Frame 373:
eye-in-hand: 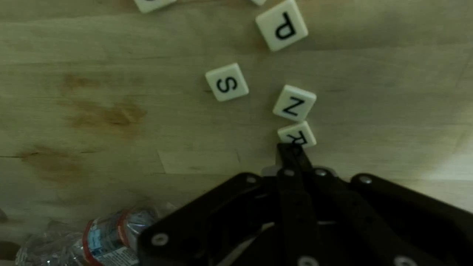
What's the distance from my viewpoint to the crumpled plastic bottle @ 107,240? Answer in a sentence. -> The image puts the crumpled plastic bottle @ 107,240 at a depth of 199 mm.
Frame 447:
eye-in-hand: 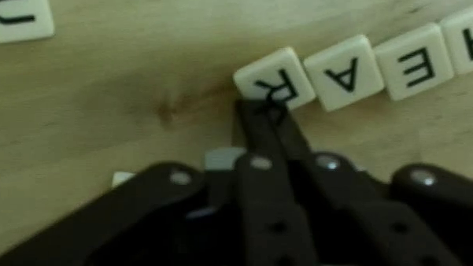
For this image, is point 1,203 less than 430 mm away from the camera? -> Yes
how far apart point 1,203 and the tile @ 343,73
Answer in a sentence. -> Point 1,203 and the tile @ 343,73 are 116 mm apart.
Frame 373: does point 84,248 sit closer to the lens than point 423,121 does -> No
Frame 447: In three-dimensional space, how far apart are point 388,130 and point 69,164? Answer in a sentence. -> Point 388,130 and point 69,164 sit about 101 mm from each other.
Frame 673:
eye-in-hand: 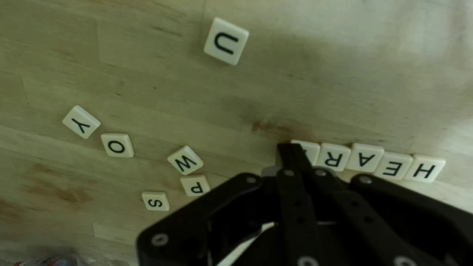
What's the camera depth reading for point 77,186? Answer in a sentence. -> The range from the camera to point 77,186 is 224 mm.
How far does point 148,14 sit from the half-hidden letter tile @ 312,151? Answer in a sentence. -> The half-hidden letter tile @ 312,151 and point 148,14 are 121 mm apart.
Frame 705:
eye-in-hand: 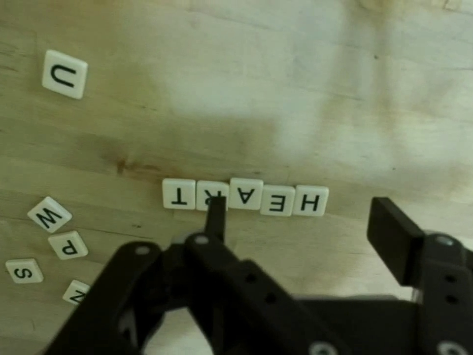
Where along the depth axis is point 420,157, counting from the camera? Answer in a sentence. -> Point 420,157 appears at a camera distance of 198 mm.
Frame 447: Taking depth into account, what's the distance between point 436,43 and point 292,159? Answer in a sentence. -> The estimated distance from point 292,159 to point 436,43 is 62 mm.
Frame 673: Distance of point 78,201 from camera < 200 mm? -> No
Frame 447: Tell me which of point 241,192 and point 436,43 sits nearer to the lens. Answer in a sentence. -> Out of point 241,192 and point 436,43, closest to the camera is point 241,192.
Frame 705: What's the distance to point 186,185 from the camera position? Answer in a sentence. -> Seen from the camera, point 186,185 lies at a depth of 203 mm.
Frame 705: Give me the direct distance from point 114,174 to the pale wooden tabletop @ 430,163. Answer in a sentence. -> The real-world distance between point 114,174 and the pale wooden tabletop @ 430,163 is approximately 176 mm.
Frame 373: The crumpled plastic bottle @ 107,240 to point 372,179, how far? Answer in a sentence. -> distance from the crumpled plastic bottle @ 107,240 to point 372,179 is roughly 184 mm
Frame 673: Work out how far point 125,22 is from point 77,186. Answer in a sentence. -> The segment joining point 125,22 and point 77,186 has a length of 150 mm.
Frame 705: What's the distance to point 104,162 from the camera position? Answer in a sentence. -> The distance from the camera to point 104,162 is 200 mm.
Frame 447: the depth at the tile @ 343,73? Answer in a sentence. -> Along the camera's viewing axis, the tile @ 343,73 is 170 mm out.
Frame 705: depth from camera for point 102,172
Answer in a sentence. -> Looking through the camera, point 102,172 is about 203 mm away.
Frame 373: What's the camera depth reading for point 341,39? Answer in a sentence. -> As far as I can tell, point 341,39 is 129 mm from the camera.
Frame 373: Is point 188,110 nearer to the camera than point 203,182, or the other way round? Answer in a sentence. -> Of point 203,182 and point 188,110, the lower depth value goes to point 188,110.
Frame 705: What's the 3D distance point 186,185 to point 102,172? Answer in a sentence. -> Point 102,172 lies at a distance from point 186,185 of about 48 mm.
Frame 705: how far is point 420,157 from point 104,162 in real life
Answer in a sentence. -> As the crow flies, point 104,162 to point 420,157 is 173 mm.
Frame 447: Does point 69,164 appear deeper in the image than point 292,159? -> Yes
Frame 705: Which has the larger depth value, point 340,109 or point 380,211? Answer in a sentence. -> Given point 340,109 and point 380,211, the farther one from the lens is point 340,109.
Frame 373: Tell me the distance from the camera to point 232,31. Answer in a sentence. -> The scene depth at point 232,31 is 132 mm.
